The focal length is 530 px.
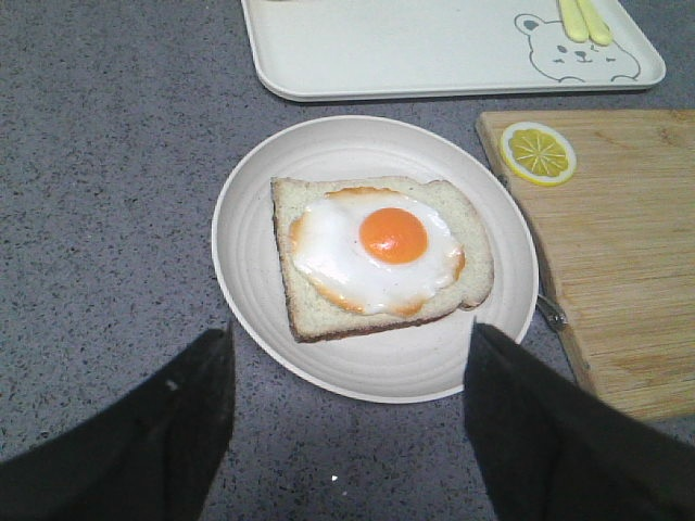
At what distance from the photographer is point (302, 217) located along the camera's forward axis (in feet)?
1.04

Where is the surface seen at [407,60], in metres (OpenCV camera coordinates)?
(0.051, -0.150, 0.456)

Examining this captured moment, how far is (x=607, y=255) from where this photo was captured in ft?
1.18

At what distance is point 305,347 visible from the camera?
296 millimetres

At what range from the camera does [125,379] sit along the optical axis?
27.7cm

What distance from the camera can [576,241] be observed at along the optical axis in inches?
14.22

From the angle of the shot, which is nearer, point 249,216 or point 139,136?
point 249,216

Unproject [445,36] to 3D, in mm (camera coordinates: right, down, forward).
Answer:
(88, -181, 484)

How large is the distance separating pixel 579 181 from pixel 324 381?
245mm

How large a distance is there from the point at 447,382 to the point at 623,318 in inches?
5.08

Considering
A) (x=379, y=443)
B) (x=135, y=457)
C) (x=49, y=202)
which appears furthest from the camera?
(x=49, y=202)

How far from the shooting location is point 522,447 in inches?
3.43

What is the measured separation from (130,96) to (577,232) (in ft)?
1.07

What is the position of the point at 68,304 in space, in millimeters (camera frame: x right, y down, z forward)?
(-152, 37, 292)

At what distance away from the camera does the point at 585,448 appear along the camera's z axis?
0.233 feet

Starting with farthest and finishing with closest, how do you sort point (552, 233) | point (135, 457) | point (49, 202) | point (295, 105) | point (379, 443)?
1. point (295, 105)
2. point (552, 233)
3. point (49, 202)
4. point (379, 443)
5. point (135, 457)

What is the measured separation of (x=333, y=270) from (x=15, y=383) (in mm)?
170

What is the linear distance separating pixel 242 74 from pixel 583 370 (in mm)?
315

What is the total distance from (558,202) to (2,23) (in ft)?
1.40

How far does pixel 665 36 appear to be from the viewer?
1.811ft

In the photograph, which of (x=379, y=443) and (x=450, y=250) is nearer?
(x=379, y=443)

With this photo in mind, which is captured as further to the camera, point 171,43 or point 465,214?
point 171,43

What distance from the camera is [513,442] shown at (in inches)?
3.56
